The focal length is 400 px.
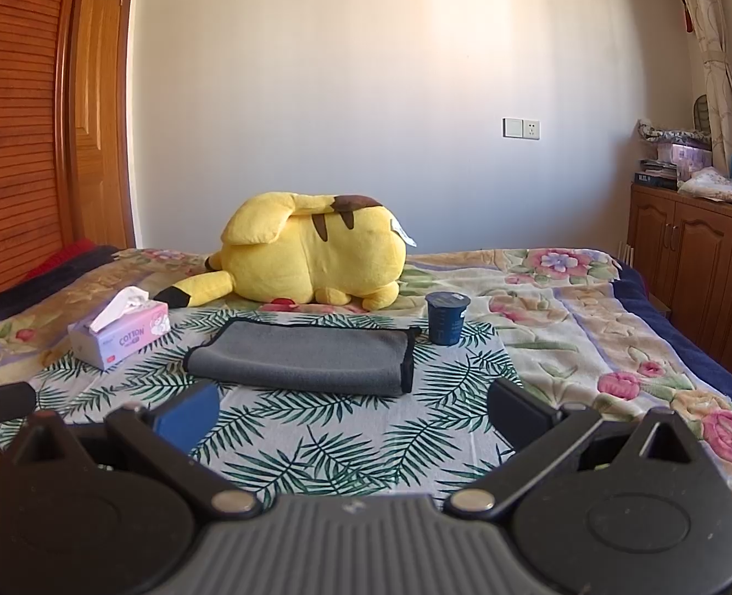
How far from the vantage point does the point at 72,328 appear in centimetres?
49.3

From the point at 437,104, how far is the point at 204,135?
1.098 metres

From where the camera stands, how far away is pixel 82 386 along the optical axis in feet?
1.462

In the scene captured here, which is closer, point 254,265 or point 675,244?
point 254,265

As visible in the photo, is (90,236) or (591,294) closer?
(591,294)

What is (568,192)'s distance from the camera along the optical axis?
5.414ft

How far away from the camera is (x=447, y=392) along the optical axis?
483mm

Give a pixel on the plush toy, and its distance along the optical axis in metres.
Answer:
(307,254), 0.799 metres

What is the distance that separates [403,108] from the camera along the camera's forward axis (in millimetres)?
1621

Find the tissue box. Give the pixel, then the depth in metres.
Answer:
[120,336], 0.514 metres

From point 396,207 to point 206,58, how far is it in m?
1.182

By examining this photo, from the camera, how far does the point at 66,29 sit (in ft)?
2.292

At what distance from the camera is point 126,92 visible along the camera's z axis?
1.634 m

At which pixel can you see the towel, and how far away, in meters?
[304, 358], 0.539 meters

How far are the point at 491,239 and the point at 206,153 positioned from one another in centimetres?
140.9

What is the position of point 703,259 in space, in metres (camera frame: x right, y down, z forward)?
(1.200, -0.123, 1.070)

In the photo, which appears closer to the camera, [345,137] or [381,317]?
[381,317]

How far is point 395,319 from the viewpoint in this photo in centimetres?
69.3

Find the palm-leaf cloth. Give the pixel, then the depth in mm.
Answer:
(342, 454), 375 mm

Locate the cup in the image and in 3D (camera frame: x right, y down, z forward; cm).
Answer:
(447, 317), at (11.8, 2.9, 58.6)

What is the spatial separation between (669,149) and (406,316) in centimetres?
149.8

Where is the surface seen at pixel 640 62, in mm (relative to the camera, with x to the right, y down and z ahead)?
(1320, -1103, 1364)
